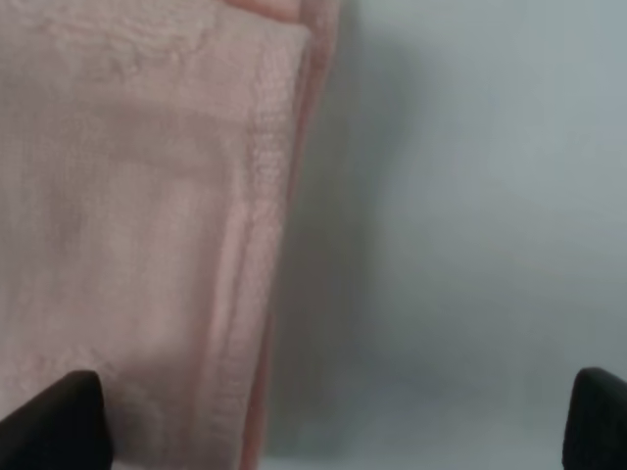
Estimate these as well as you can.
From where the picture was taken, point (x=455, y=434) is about 16 centimeters away.
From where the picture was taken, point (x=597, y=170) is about 13 centimeters away.
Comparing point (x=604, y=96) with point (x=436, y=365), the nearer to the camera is point (x=604, y=96).
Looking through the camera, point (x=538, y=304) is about 14 centimeters away.
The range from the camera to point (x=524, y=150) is 13 centimeters.
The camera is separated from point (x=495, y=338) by 15 centimeters.
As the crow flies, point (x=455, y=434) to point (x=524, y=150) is 7 centimeters.
